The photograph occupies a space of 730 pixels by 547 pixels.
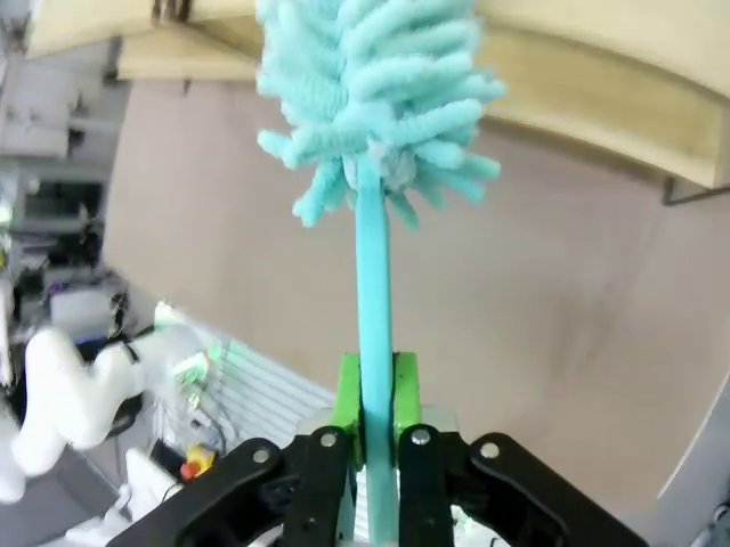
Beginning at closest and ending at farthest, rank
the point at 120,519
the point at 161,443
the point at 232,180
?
the point at 232,180 < the point at 120,519 < the point at 161,443

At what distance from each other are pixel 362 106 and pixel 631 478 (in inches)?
23.42

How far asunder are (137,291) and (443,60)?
2408mm

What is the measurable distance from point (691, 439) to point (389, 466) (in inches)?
21.27

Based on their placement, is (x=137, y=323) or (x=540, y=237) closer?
(x=540, y=237)

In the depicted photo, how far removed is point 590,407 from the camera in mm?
462

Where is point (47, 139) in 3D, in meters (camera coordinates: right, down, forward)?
(-2.173, -0.975, 2.093)

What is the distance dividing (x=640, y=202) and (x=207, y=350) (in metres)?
0.887

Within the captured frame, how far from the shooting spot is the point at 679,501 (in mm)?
1067

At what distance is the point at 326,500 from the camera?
0.267 feet

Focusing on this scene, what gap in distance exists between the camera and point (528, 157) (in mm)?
461

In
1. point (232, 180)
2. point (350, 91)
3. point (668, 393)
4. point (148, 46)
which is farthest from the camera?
point (232, 180)

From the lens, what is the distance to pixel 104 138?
2.071 m

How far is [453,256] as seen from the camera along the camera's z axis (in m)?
0.517

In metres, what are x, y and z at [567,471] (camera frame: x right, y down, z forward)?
(0.281, 0.263, 0.480)

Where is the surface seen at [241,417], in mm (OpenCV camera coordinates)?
(-286, 315, 890)

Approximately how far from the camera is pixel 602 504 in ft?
1.512

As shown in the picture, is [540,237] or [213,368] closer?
[540,237]

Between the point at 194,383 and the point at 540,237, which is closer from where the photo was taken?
the point at 540,237

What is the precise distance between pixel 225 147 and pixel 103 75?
2.239 meters

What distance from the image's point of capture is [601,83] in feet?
0.924

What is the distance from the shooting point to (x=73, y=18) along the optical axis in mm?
298
